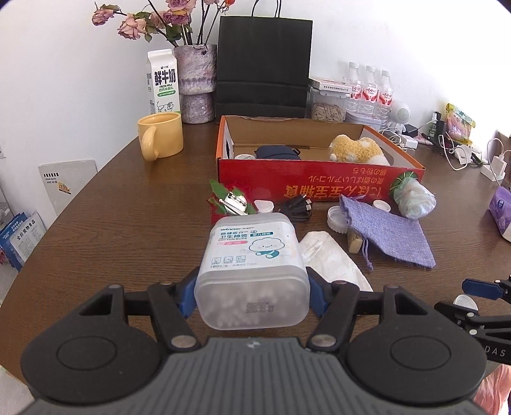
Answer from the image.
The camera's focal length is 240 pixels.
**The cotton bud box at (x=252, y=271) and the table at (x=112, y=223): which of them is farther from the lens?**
the table

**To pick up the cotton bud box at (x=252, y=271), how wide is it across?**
54 mm

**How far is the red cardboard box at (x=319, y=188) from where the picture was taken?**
314 mm

